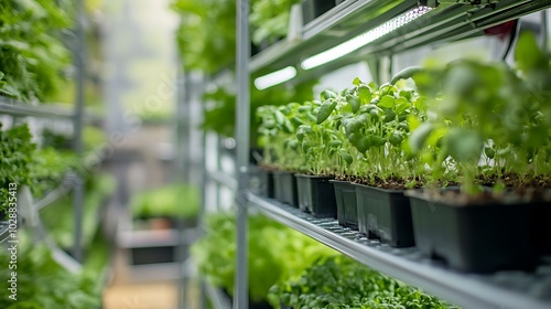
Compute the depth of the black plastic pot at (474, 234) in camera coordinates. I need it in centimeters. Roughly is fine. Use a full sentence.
Seen from the camera, the black plastic pot at (474, 234) lies at a depth of 72 cm.
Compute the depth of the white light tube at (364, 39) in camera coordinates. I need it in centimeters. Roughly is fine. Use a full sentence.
Seen from the camera, the white light tube at (364, 39) lies at a depth of 107 cm.
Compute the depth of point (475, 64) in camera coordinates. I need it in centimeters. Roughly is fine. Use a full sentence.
Seen from the camera, point (475, 64) lies at a depth of 68 cm.
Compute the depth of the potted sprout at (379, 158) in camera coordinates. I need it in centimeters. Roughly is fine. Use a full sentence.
Seen from the camera, the potted sprout at (379, 158) lies at a depth of 94 cm.
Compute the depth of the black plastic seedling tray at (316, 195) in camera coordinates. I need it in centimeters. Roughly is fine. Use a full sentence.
Seen from the camera, the black plastic seedling tray at (316, 195) lies at a depth of 106 cm.
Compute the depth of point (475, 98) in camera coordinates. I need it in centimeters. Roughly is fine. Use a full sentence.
Seen from the camera, point (475, 98) lies at a depth of 68 cm.
